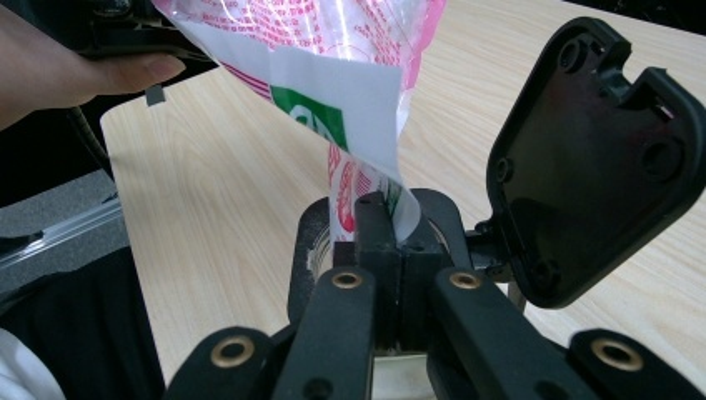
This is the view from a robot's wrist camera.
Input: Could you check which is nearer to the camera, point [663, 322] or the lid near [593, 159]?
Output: The lid near [593, 159]
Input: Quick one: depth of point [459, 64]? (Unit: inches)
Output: Approximately 16.2 inches
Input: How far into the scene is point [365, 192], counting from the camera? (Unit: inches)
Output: Approximately 4.7 inches
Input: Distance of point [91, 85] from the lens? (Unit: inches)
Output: Approximately 7.1 inches
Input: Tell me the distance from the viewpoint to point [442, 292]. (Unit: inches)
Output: Approximately 2.8 inches
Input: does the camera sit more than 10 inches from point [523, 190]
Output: No
